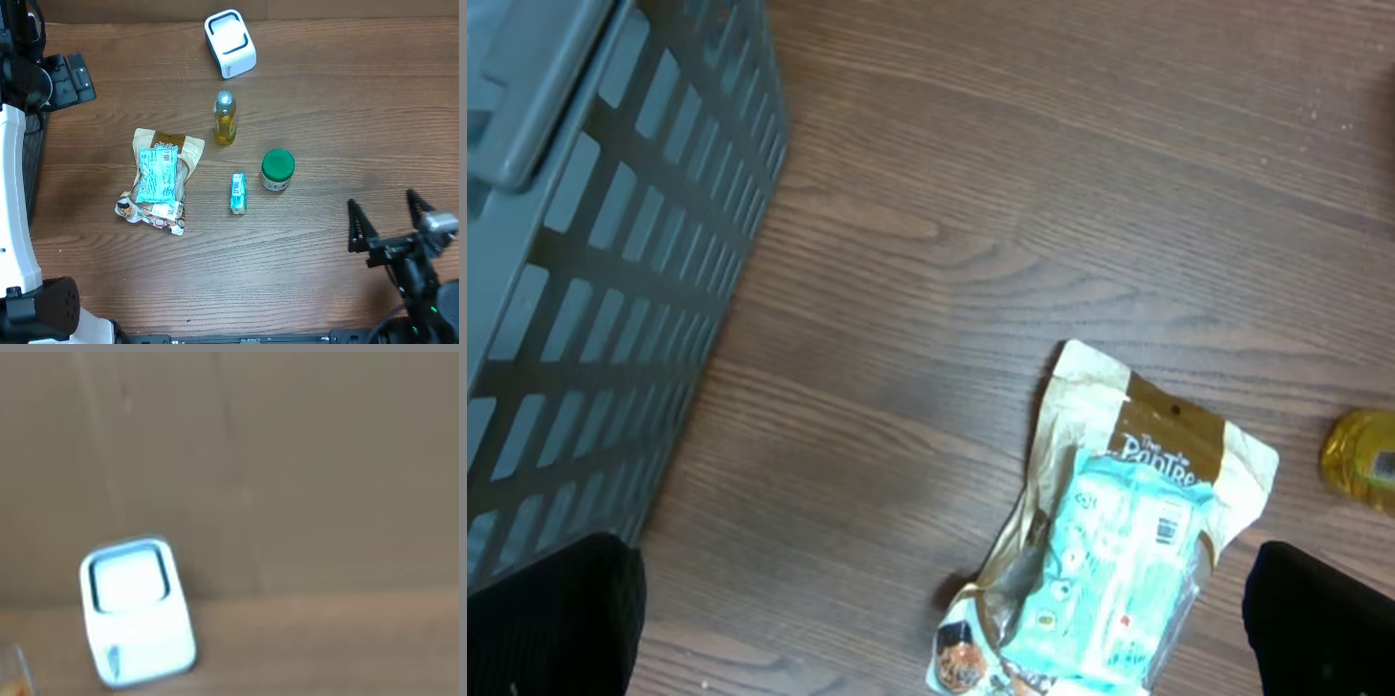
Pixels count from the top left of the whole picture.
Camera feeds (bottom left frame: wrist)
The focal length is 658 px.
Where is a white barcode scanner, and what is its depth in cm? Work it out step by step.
Position in the image: (138, 611)
Edges: (85, 625), (187, 599)
Span in pixels = √((187 − 85)² + (625 − 599)²) = 105 px
Real span ≈ 9.2 cm
Distance = focal length × real span / span in pixels = 658 × 9.2 / 105 = 57.7 cm
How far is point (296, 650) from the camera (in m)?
0.598
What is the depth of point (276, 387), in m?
0.602
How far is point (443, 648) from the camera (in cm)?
56.0
